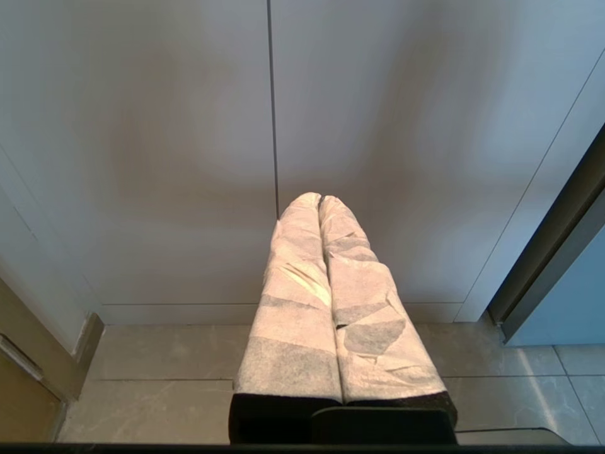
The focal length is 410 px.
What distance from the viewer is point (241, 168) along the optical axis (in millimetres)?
707

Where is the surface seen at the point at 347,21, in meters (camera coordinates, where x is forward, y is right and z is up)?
(0.535, 0.056, 0.262)

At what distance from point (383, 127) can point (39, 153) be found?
1.819ft

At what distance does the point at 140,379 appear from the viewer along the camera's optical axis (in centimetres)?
100.0

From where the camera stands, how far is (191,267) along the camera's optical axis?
91.2cm

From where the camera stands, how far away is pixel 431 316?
3.639ft

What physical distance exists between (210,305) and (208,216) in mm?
335

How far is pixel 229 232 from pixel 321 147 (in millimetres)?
273

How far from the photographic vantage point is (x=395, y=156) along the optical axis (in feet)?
2.31

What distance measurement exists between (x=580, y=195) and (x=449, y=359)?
0.50m

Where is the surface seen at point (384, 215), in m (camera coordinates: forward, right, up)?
(0.812, 0.155, 0.023)

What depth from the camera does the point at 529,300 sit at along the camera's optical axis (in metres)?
0.96

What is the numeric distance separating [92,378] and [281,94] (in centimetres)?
85.2

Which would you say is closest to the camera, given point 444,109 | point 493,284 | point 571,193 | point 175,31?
point 175,31

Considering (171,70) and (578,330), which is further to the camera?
(578,330)

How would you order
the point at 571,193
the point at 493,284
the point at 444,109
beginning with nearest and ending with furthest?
the point at 444,109 < the point at 571,193 < the point at 493,284

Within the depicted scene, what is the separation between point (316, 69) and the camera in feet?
1.91

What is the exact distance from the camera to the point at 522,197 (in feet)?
2.60

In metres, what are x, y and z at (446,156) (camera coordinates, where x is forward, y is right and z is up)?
(0.710, 0.238, 0.118)

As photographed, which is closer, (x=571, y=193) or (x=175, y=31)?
(x=175, y=31)

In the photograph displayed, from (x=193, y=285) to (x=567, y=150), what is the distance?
790 mm

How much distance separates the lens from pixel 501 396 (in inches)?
39.12
